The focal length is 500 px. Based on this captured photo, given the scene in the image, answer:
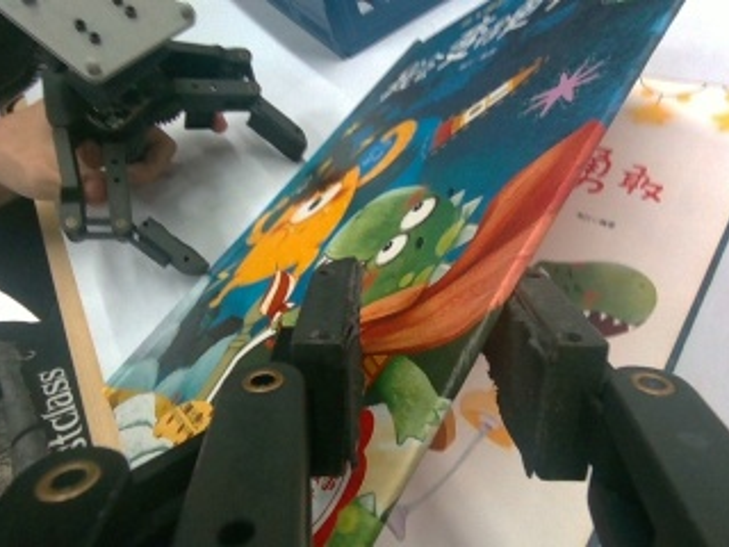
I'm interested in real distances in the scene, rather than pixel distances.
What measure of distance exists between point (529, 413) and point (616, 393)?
0.016 meters

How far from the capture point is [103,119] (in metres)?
0.259

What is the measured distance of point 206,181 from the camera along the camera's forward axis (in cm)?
33.6

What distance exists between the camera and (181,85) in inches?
11.01

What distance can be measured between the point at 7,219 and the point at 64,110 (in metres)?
0.324

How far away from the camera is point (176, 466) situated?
6.5 centimetres

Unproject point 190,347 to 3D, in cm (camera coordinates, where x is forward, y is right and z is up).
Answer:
(21.9, -7.6, -3.2)

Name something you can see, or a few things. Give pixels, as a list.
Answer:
- cover (447, 172)

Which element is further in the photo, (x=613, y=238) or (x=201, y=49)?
(x=201, y=49)

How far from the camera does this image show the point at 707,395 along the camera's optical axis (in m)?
0.168

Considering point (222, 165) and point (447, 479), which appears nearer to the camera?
point (447, 479)

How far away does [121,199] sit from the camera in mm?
257

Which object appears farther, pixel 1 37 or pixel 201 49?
pixel 1 37

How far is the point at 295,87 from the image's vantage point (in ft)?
1.221

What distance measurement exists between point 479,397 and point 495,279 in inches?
4.46

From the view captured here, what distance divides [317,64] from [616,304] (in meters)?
0.290

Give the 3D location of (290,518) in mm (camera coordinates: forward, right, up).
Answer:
(48, -7, -24)

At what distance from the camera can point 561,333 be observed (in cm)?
7.2
